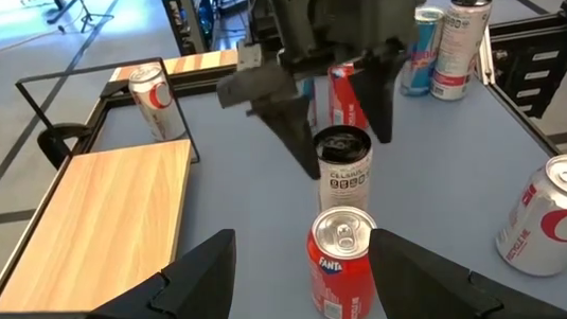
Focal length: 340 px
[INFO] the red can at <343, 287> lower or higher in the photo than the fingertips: Lower.
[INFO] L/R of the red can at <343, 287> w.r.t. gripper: Right.
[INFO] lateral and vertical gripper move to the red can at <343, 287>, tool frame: Right: 0.052 m, down: 0.127 m.
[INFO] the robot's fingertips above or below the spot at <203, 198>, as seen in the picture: Below.
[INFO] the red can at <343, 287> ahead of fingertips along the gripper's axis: 0.148 m.
